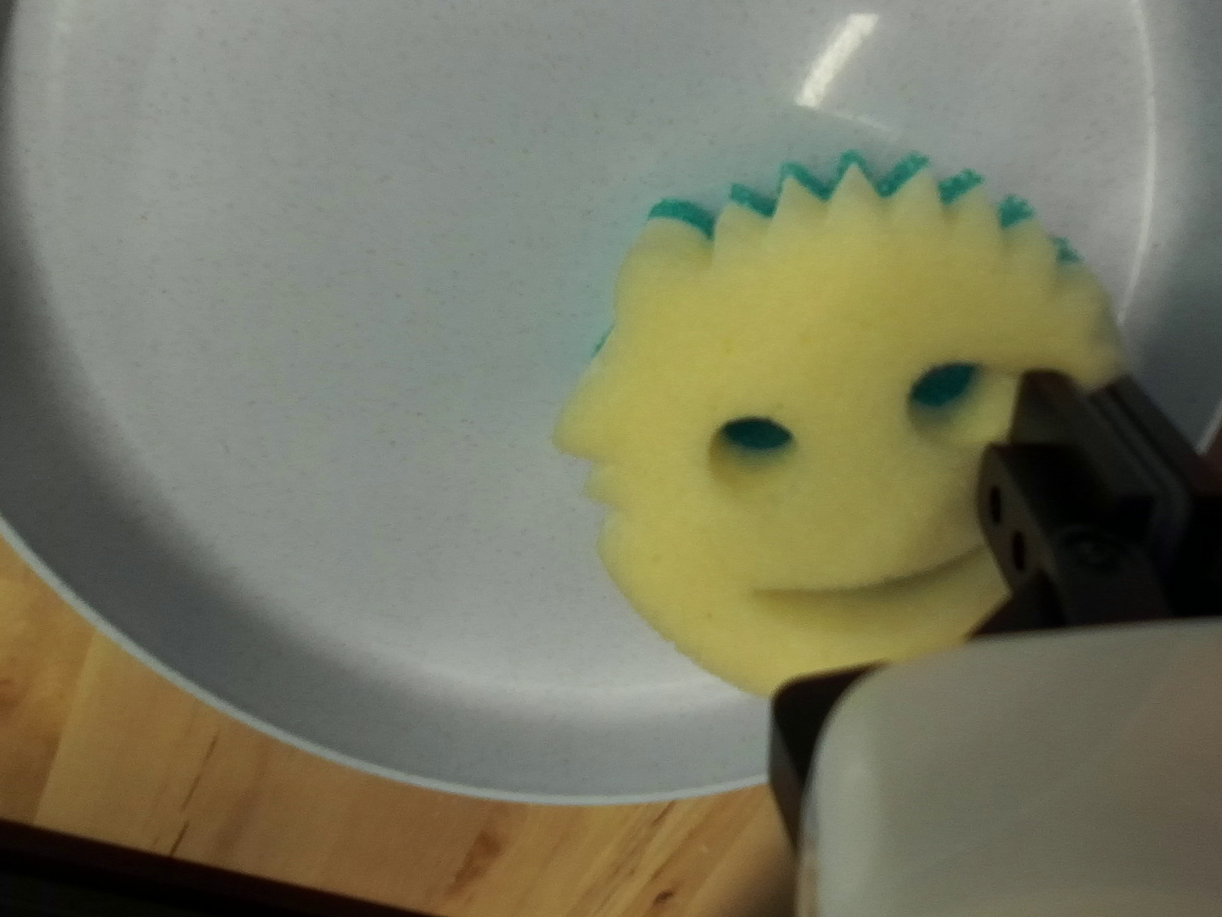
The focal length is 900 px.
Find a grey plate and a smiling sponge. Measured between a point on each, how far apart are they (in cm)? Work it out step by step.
Grey plate: pixel (328, 306), depth ≈ 17.6 cm
Smiling sponge: pixel (821, 407), depth ≈ 15.2 cm
Difference in the image plane ≈ 9.6 cm
Depth difference = 17.6 - 15.2 = 2.4 cm
Total distance = √(difference in the image plane² + depth difference²) = √(9.6² + 2.4²) = 9.9 cm
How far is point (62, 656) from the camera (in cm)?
20.9
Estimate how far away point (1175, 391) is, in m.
0.194
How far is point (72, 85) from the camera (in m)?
0.152
